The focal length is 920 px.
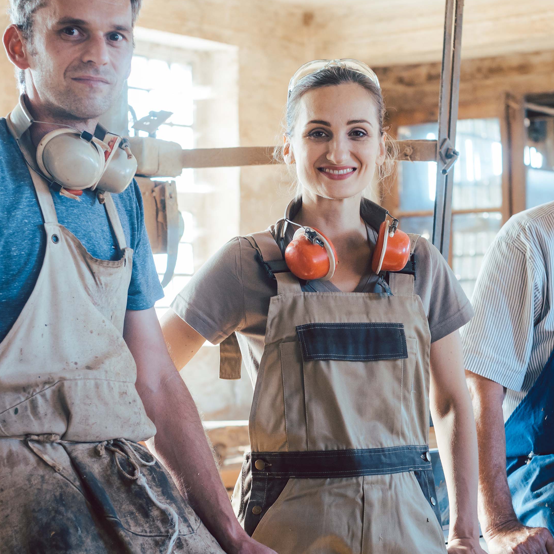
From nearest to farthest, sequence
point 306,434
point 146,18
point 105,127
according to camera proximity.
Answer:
point 306,434 → point 105,127 → point 146,18

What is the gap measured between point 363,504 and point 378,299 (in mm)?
446

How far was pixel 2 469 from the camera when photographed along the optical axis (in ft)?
4.76

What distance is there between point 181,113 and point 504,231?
5.10 m

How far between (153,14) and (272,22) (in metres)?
1.06

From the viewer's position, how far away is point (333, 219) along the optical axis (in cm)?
212

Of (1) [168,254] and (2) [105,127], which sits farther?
(1) [168,254]

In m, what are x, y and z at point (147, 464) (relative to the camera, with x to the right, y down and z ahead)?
(-0.22, 0.32, 1.60)

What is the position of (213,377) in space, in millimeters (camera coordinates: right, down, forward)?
(-489, 769, 7074)

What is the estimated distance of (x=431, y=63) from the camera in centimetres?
734

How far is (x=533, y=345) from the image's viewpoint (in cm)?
237

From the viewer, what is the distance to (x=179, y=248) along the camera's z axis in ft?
20.7

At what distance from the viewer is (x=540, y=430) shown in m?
2.33

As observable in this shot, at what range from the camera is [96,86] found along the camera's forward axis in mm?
1650

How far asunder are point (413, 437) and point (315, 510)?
281 mm

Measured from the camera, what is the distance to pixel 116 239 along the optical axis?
174 centimetres

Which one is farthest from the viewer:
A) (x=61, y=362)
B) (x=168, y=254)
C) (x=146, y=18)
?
(x=146, y=18)

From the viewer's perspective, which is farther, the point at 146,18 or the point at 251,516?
the point at 146,18

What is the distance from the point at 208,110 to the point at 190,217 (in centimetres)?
87

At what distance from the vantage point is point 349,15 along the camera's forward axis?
293 inches

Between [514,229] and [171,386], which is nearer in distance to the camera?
[171,386]

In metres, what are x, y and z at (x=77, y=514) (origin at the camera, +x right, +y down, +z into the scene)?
(-0.31, 0.37, 1.44)

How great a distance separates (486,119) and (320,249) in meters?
5.56
